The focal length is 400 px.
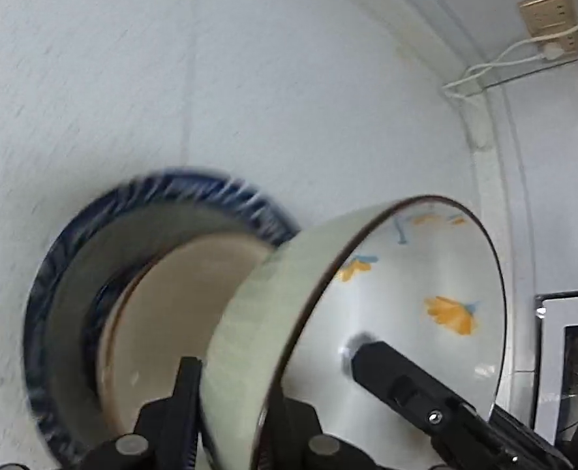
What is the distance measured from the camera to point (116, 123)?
0.214 meters

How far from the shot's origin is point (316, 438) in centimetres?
7.9

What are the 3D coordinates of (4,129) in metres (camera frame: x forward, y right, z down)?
(0.167, -0.146, -0.059)

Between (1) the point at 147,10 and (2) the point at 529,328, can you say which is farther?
(2) the point at 529,328

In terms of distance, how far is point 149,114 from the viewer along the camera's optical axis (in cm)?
23.1

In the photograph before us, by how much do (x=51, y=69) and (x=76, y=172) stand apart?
0.218ft

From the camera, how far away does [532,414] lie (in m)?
0.513

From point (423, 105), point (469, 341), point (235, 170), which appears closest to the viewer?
point (469, 341)

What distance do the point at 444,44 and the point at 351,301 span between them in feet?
1.758

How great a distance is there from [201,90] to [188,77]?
0.043 ft

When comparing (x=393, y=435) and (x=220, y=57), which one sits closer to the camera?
(x=393, y=435)

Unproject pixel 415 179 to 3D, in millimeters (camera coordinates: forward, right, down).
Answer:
(465, 154, -67)

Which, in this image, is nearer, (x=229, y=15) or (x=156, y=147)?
(x=156, y=147)

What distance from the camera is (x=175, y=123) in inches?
9.58

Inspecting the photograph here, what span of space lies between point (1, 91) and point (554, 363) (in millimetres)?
712

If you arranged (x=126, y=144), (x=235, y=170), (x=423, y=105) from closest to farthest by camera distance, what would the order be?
(x=126, y=144) → (x=235, y=170) → (x=423, y=105)

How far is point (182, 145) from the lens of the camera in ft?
0.801

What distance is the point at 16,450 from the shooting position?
0.472 feet

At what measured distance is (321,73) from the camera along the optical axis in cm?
36.1

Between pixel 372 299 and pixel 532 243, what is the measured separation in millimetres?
553

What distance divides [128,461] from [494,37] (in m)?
0.671

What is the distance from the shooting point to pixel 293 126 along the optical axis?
12.64 inches

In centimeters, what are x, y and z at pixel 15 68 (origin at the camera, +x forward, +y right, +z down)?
(17.3, -14.8, -9.8)
